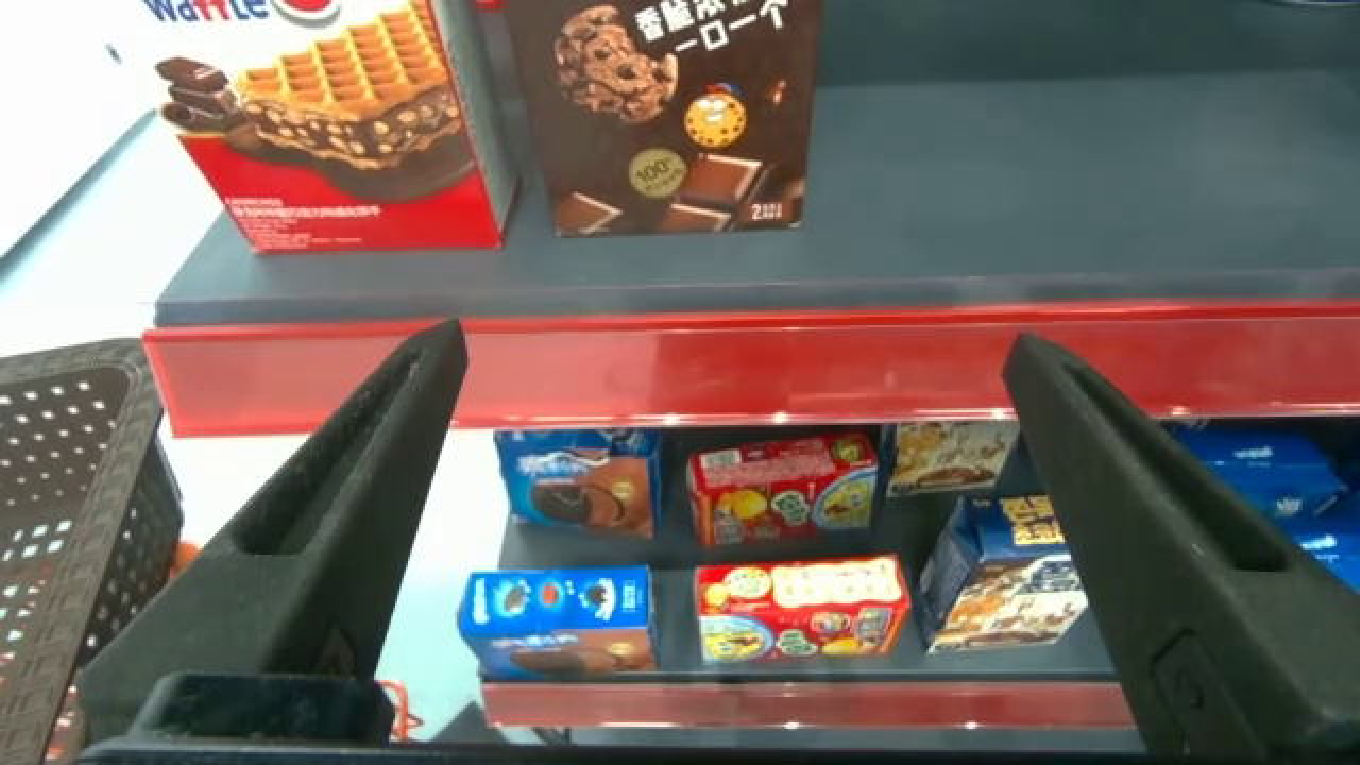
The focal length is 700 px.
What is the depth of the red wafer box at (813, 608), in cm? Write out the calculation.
Physical size ≈ 13.7 cm
Edge pixels: (700, 616), (908, 603)
Apparent size = √((908 − 700)² + (616 − 603)²) = 208 px
Distance from the camera = focal length × physical size ÷ apparent size = 700 × 13.7 ÷ 208 = 46.1 cm
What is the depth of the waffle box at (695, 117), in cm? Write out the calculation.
Physical size ≈ 8.4 cm
Edge pixels: (532, 117), (810, 117)
Apparent size = 810 − 532 = 278 px
Distance from the camera = focal length × physical size ÷ apparent size = 700 × 8.4 ÷ 278 = 21.2 cm
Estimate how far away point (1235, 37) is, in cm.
31.7
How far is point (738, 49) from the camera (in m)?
0.191
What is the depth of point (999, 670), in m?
0.492
